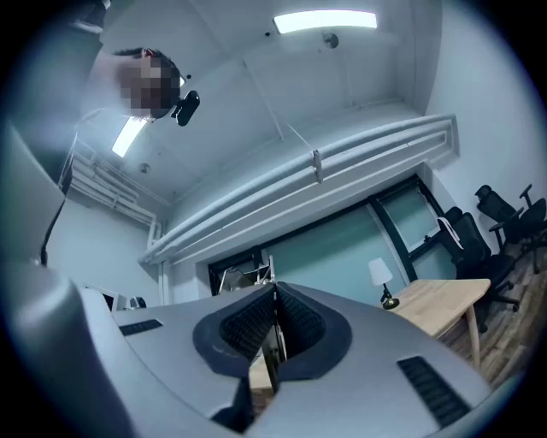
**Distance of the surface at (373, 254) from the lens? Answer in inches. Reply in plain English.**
Seen from the camera, the surface at (373, 254) lies at a depth of 50 inches.

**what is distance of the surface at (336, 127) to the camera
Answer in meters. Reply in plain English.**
In this image, the depth of the surface at (336, 127) is roughly 1.57 meters.

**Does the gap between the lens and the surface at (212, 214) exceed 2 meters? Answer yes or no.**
no

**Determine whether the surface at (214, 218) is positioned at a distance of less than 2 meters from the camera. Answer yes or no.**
yes

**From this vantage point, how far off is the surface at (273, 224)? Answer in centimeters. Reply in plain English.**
The surface at (273, 224) lies at roughly 147 centimeters from the camera.

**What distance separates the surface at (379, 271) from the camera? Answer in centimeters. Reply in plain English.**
The camera is separated from the surface at (379, 271) by 74 centimeters.

